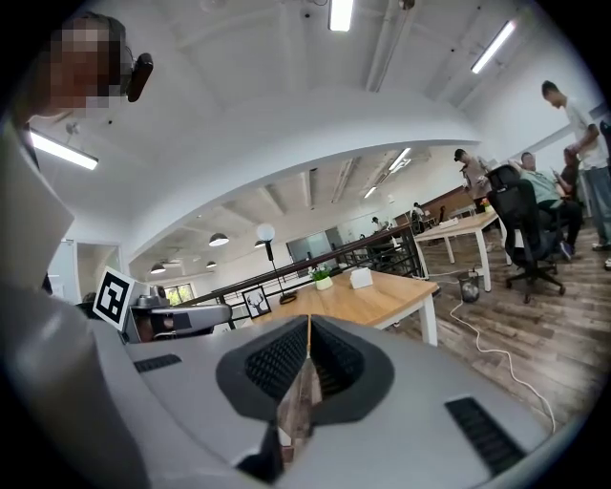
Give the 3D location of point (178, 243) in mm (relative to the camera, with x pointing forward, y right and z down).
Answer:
(4806, -5398, -78)

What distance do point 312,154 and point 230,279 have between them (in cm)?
687.3

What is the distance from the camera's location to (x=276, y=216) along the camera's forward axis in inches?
272.81

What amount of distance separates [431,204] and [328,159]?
170.79 inches

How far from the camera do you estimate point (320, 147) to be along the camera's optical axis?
5.562 feet

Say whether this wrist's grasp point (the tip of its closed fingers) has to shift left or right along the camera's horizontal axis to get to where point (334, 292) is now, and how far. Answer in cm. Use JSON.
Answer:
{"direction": "right", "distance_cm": 18.6}

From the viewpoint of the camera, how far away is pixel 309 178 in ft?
15.70

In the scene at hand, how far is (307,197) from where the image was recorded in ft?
19.61

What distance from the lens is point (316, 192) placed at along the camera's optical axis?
19.948ft

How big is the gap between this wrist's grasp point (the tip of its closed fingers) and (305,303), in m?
0.87

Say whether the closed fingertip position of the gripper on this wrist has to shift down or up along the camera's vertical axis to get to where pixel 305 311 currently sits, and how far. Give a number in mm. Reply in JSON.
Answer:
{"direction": "down", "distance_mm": 321}

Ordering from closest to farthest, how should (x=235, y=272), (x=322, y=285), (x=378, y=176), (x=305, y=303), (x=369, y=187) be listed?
(x=305, y=303)
(x=322, y=285)
(x=378, y=176)
(x=369, y=187)
(x=235, y=272)

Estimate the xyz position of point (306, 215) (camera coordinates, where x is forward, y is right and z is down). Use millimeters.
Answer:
(7000, -51, -1456)

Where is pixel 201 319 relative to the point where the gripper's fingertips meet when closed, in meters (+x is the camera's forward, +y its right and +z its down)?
(0.039, -0.127, 0.041)

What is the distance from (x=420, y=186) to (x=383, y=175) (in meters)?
1.43

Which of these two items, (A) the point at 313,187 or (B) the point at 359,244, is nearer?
(B) the point at 359,244

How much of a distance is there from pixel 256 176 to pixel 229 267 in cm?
622.1

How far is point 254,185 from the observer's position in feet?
5.83

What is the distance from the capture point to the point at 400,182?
15.961 feet

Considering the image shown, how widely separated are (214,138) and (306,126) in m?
1.42

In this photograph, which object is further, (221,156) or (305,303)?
(221,156)

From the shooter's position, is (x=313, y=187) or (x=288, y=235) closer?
(x=313, y=187)

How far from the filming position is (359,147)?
1.69 metres

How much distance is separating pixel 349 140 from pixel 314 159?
599mm

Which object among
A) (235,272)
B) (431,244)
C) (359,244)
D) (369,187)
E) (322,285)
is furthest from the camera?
(235,272)

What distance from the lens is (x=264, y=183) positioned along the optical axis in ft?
6.00

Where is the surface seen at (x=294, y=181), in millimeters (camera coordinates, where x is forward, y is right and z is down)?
(4873, -478, -2242)
